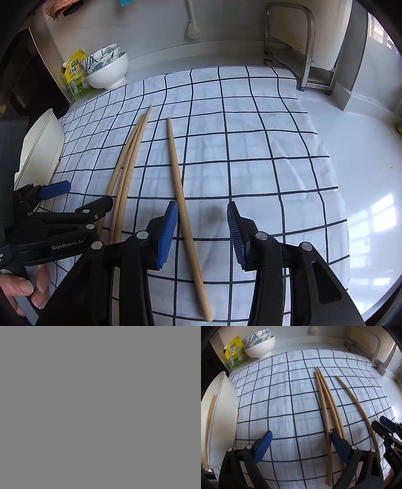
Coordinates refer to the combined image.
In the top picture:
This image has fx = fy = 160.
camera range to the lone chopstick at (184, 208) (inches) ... 5
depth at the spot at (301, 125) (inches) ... 7
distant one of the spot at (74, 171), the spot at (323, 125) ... spot at (74, 171)
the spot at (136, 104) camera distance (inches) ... 10
